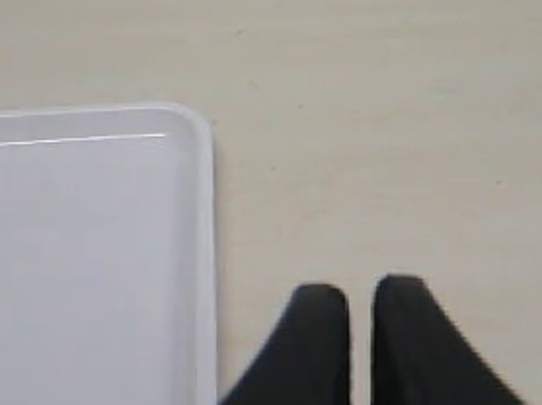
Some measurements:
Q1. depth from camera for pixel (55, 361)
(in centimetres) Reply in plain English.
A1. I'd say 37.7 cm.

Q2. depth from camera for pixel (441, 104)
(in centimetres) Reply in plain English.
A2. I'd say 50.1 cm.

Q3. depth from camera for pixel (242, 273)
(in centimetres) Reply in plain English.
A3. I'd say 40.7 cm.

